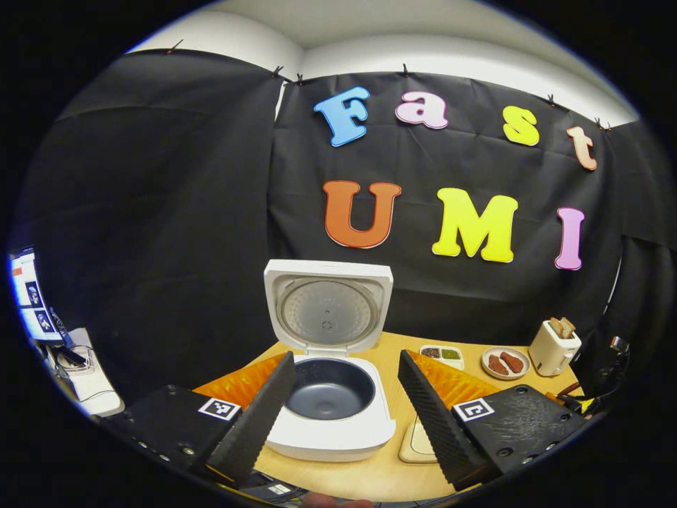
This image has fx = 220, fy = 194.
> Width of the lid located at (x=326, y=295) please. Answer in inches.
approximately 9.4 in
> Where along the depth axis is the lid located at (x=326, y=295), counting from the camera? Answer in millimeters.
approximately 420 mm
